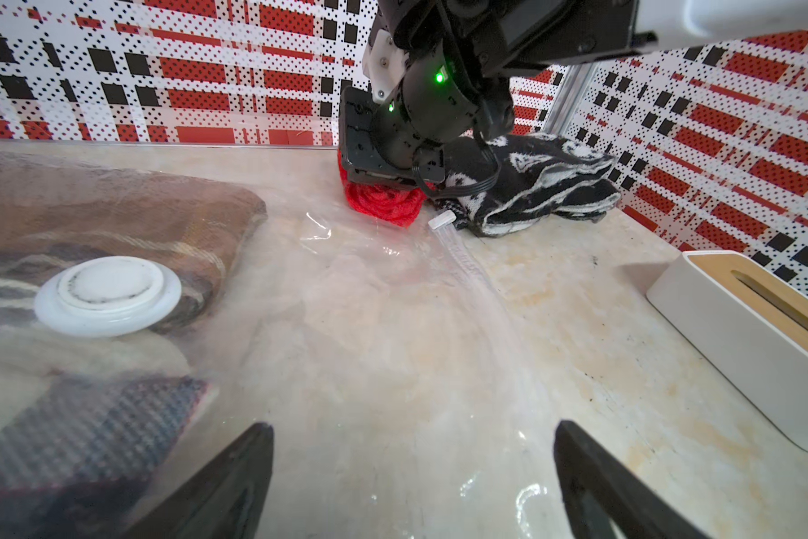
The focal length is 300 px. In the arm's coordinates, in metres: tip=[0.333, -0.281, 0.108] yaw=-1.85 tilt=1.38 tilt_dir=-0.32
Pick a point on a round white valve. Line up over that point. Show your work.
Round white valve: at (107, 295)
Going straight down, the gripper lands at: (369, 528)
Offset right in the picture ≈ -0.142 m
Offset up in the picture ≈ 0.063 m
Picture right, in the arm's axes = (cos(yaw), sin(yaw)) = (cos(-1.85), sin(-1.85)) = (-0.276, -0.961)
Picture up, in the arm's axes = (-sin(yaw), cos(yaw)) = (0.961, -0.276)
Move = offset right × picture right + offset up × picture up = -0.142 × (-0.276, -0.961) + 0.063 × (0.961, -0.276) = (0.100, 0.119) m
New position = tip + move = (0.333, -0.281) + (0.100, 0.119) = (0.433, -0.162) m
Length of the move = √(0.100² + 0.119²) = 0.155 m
Lined up before the move (within 0.02 m)? 0.155 ≥ 0.02, so no
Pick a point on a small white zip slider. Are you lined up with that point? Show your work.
Small white zip slider: at (442, 218)
Going straight down, the gripper lands at: (369, 528)
Offset right in the picture ≈ 0.055 m
Offset up in the picture ≈ 0.264 m
Picture right, in the arm's axes = (cos(yaw), sin(yaw)) = (cos(-1.85), sin(-1.85)) = (-0.276, -0.961)
Picture up, in the arm's axes = (-sin(yaw), cos(yaw)) = (0.961, -0.276)
Move = offset right × picture right + offset up × picture up = 0.055 × (-0.276, -0.961) + 0.264 × (0.961, -0.276) = (0.239, -0.126) m
New position = tip + move = (0.333, -0.281) + (0.239, -0.126) = (0.572, -0.407) m
Length of the move = √(0.239² + (-0.126)²) = 0.270 m
Lined up (within 0.02 m)? 0.270 ≥ 0.02, so no
